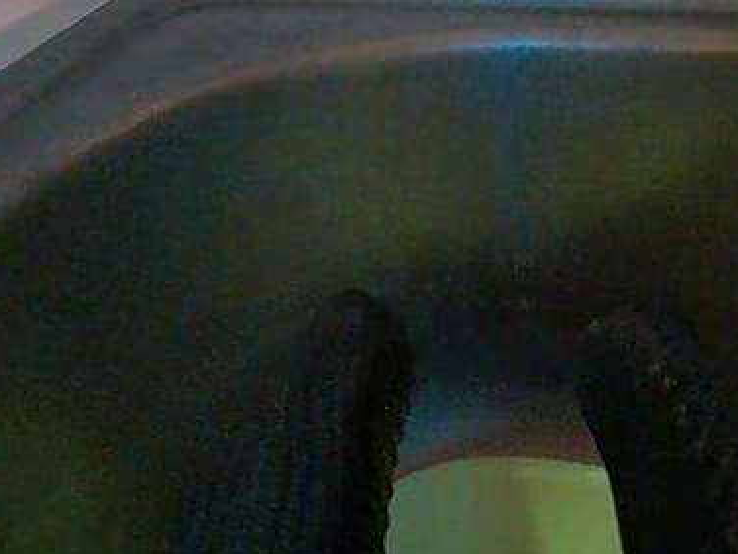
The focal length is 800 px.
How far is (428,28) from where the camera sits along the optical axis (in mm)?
238

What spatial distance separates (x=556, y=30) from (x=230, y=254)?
4.59 inches

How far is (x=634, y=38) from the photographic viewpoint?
8.86 inches

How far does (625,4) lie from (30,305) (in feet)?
0.609

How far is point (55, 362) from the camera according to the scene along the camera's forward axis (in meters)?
0.178

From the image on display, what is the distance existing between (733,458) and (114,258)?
16.0 cm

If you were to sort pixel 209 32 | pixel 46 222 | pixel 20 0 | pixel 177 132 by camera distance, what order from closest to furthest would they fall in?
pixel 46 222 < pixel 177 132 < pixel 209 32 < pixel 20 0

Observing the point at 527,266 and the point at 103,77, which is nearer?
the point at 103,77

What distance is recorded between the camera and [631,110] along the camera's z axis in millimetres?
229

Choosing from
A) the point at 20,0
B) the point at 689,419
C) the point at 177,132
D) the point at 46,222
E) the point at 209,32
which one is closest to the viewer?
the point at 689,419

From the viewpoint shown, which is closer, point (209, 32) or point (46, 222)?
point (46, 222)

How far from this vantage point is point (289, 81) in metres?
0.227

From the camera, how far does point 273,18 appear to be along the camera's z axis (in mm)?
248

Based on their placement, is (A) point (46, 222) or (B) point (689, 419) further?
(A) point (46, 222)

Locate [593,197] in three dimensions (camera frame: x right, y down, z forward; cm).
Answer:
(7.1, -2.5, 24.4)

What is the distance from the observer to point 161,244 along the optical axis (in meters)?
0.205

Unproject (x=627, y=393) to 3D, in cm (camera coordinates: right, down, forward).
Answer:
(2.8, 1.3, 8.3)

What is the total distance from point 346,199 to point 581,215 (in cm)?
7.6

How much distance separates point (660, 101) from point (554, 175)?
0.127 ft

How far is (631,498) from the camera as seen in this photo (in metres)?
0.080

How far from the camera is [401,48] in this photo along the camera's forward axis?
0.233 metres

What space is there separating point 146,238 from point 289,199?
0.045 m

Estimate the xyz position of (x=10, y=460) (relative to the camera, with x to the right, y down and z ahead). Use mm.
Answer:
(-73, 37, 167)
